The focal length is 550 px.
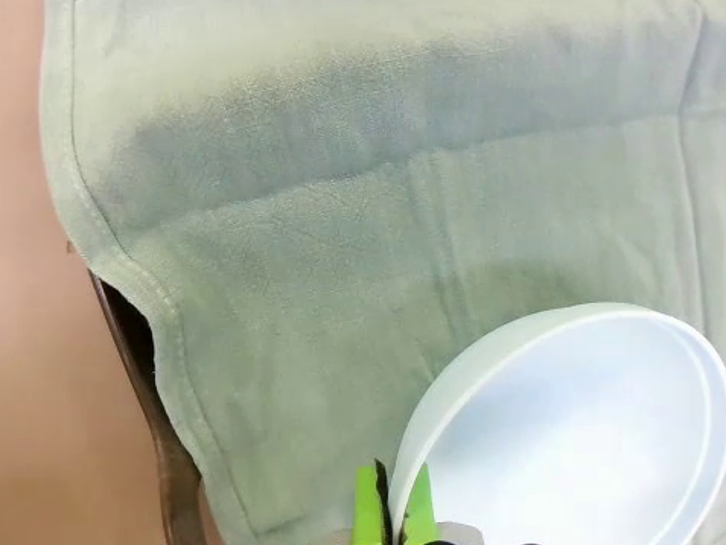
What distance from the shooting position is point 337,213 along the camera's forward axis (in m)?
0.148

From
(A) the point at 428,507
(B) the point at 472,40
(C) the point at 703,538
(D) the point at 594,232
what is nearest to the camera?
(A) the point at 428,507

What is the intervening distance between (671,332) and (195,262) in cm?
14.1

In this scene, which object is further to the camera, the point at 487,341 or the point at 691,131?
the point at 691,131

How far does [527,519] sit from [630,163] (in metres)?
0.130

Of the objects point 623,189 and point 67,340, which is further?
point 623,189

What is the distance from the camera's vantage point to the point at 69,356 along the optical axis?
0.479 ft

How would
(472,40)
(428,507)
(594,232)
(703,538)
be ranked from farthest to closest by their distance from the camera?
(703,538) > (594,232) > (472,40) > (428,507)

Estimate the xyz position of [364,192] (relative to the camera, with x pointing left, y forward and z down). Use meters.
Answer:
(0.000, 0.149, -0.022)

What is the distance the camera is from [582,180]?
167mm

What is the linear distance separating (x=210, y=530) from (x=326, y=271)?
3.71 inches

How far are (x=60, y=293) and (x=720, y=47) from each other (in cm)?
24.2

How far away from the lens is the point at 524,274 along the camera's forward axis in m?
0.167

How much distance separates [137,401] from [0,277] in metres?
0.056

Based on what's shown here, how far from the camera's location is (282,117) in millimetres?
140

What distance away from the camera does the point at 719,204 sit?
19.0 cm

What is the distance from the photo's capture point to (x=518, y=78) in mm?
152

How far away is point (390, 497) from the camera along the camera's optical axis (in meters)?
0.135

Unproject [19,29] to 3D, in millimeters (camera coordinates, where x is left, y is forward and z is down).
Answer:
(98, 126, -70)

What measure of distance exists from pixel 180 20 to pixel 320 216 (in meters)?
0.066

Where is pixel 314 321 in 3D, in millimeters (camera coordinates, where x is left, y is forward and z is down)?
(13, 152, 14)

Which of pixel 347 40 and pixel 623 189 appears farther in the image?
pixel 623 189

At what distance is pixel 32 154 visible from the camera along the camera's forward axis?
5.22 inches
